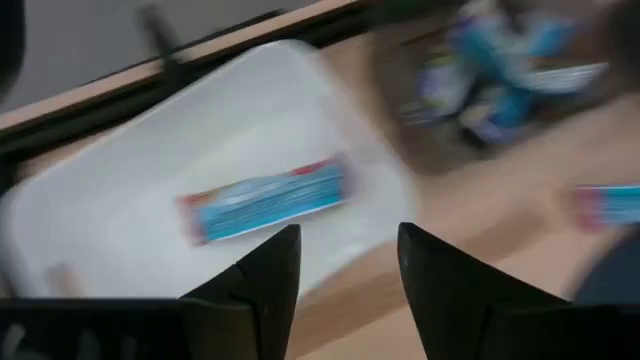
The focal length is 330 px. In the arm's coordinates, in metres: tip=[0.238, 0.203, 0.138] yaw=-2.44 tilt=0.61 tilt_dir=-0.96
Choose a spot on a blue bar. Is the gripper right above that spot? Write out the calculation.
Blue bar: at (266, 198)
Where the gripper would land: (324, 257)
Error right in the image ≈ -0.044 m
Error up in the image ≈ 0.042 m
Image right, in the arm's axes = (cos(yaw), sin(yaw)) = (cos(-2.44), sin(-2.44)) = (-0.764, -0.645)
Image up, in the arm's axes = (-sin(yaw), cos(yaw)) = (0.645, -0.764)
Move = error right * image right + error up * image up = -0.044 * (-0.764, -0.645) + 0.042 * (0.645, -0.764) = (0.061, -0.004) m
Goal = tip + move = (0.238, 0.203) + (0.061, -0.004) = (0.299, 0.199) m
Distance to move = sqrt(0.061^2 + (-0.004)^2) = 0.061 m
Lined up (within 0.02 m)? 0.061 >= 0.02, so no
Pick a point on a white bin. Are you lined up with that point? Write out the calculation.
White bin: at (119, 200)
Where the gripper would land: (324, 257)
Error right in the image ≈ -0.150 m
Error up in the image ≈ 0.040 m
Image right, in the arm's axes = (cos(yaw), sin(yaw)) = (cos(-2.44), sin(-2.44)) = (-0.764, -0.645)
Image up, in the arm's axes = (-sin(yaw), cos(yaw)) = (0.645, -0.764)
Move = error right * image right + error up * image up = -0.150 * (-0.764, -0.645) + 0.040 * (0.645, -0.764) = (0.140, 0.066) m
Goal = tip + move = (0.238, 0.203) + (0.140, 0.066) = (0.378, 0.269) m
Distance to move = sqrt(0.140^2 + 0.066^2) = 0.155 m
Lined up (within 0.02 m)? 0.155 >= 0.02, so no
